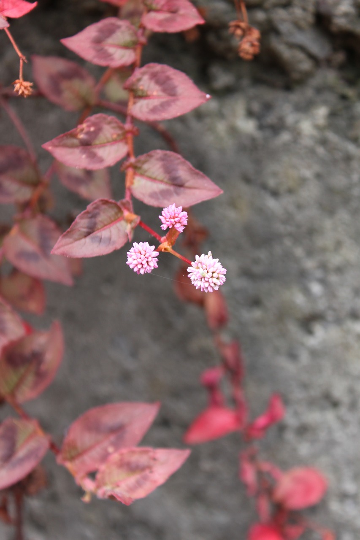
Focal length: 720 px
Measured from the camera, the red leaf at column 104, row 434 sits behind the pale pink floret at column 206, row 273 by 4.8 cm.
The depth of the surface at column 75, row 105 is 19.9 cm.
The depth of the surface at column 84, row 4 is 22.2 cm.
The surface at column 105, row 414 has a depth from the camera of 18.5 cm.
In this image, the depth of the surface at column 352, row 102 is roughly 22.5 cm.
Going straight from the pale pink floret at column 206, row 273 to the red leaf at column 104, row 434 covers 6.8 cm.
